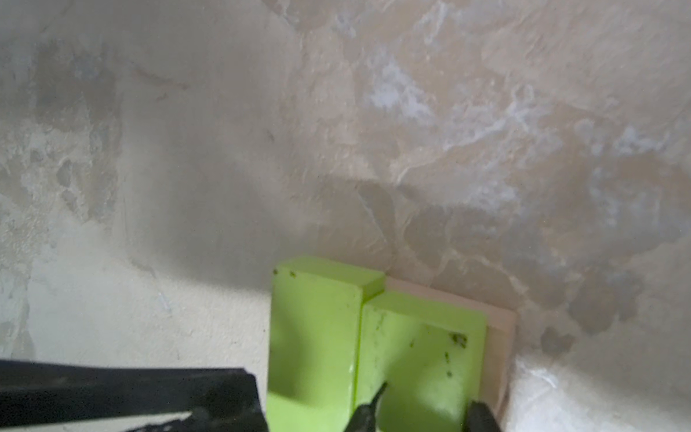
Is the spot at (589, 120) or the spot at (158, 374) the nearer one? The spot at (589, 120).
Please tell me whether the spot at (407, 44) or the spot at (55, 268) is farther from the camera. The spot at (55, 268).
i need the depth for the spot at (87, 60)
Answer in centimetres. 21.2 centimetres.
